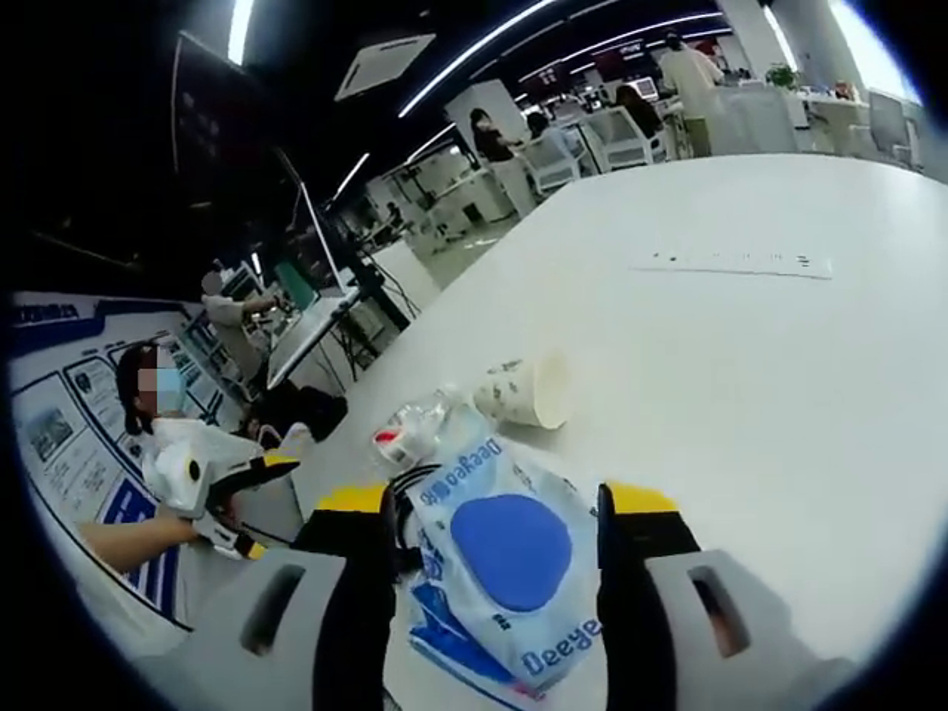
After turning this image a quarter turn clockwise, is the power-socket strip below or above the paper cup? below
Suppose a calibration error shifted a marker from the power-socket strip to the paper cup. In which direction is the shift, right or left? left
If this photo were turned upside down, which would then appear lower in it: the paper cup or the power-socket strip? the power-socket strip
